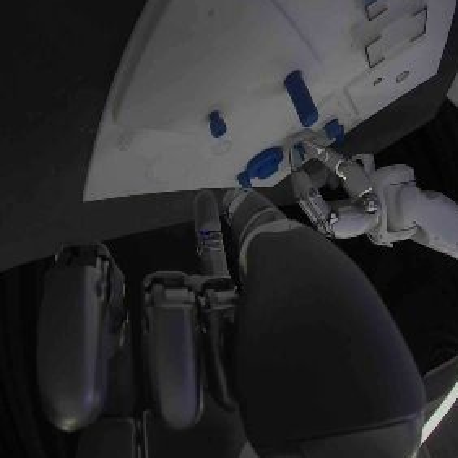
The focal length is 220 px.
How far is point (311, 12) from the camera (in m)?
0.12
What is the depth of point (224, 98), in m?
0.15
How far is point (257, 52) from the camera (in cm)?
12.4
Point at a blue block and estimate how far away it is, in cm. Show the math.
Position in the image: (301, 99)
Opposite edges: (291, 74), (312, 124)
Size in pixels = sqrt((312 - 291)^2 + (124 - 74)^2) = 54 px
Real size: about 3.9 cm
Distance = focal length * real size / size in pixels = 220 * 3.9 / 54 = 15.9 cm
